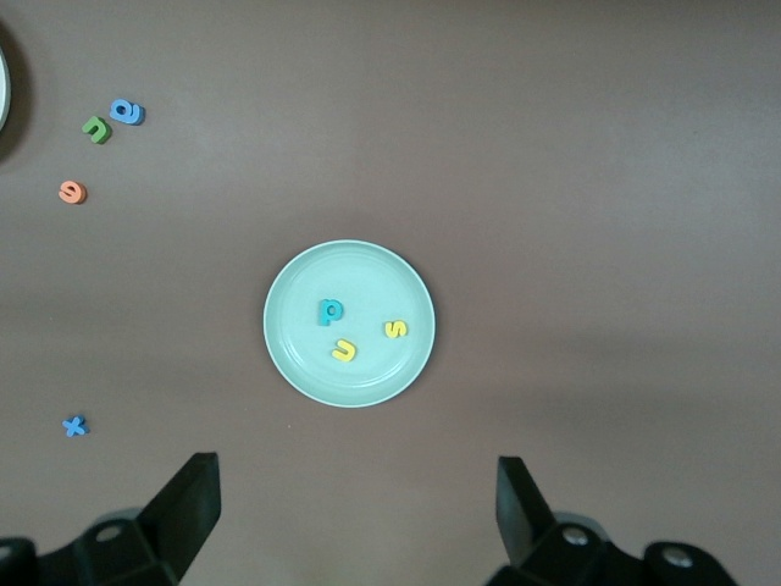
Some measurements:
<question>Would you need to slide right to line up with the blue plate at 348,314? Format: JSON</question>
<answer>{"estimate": false}</answer>
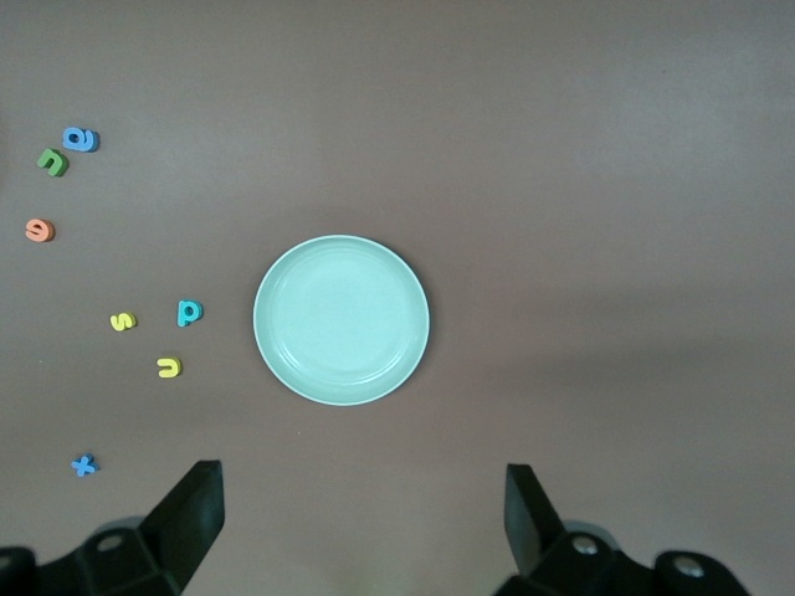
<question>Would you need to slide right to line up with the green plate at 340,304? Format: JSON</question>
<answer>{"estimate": false}</answer>
